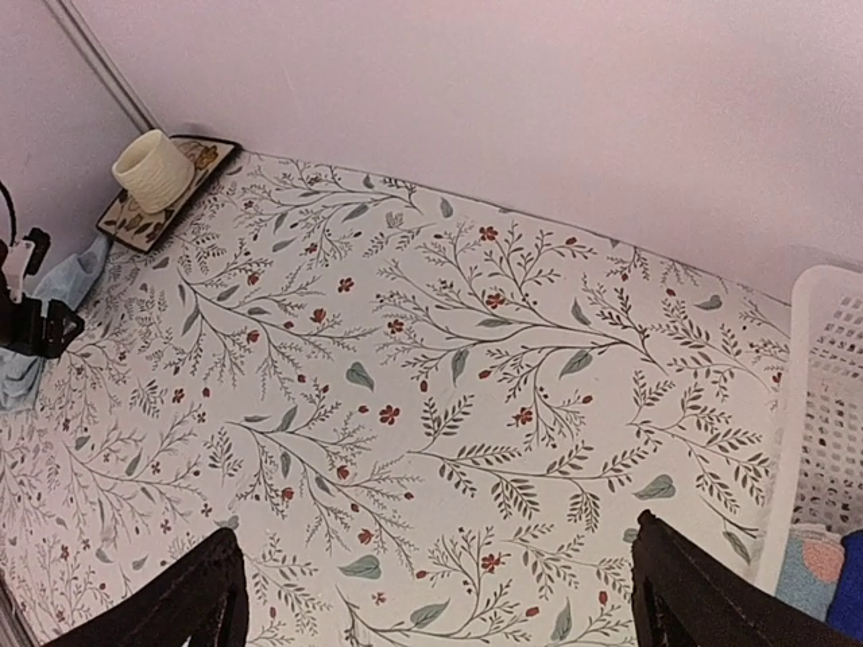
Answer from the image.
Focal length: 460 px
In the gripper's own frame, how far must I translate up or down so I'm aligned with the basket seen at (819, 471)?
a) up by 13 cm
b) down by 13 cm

b)

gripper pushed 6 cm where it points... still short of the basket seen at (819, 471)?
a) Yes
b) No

a)

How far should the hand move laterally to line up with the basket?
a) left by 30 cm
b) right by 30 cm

b)

